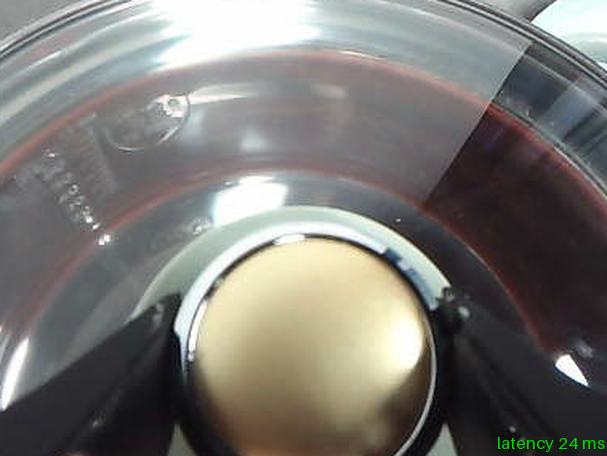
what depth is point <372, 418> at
108 millimeters.
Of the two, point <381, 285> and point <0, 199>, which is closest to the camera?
Point <381, 285>.
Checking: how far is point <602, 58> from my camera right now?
354 millimeters.
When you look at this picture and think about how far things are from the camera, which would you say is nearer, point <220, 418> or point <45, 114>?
Point <220, 418>.
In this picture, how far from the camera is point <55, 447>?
83 millimeters.
